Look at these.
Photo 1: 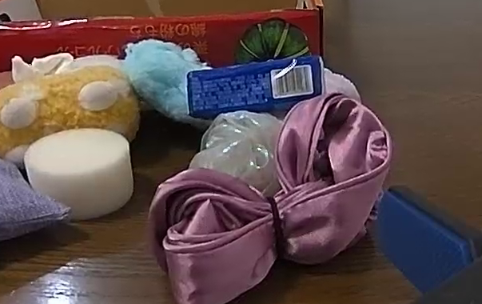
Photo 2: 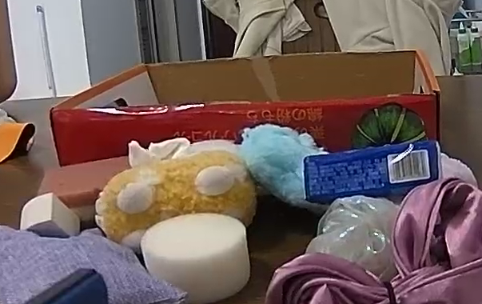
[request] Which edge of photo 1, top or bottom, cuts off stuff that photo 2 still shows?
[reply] top
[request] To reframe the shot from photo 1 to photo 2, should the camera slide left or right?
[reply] left
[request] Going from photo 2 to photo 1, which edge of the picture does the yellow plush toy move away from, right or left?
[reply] right
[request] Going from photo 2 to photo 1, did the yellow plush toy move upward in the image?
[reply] yes
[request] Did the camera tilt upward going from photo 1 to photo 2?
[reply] yes
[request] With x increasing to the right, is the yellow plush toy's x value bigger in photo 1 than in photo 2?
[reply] no
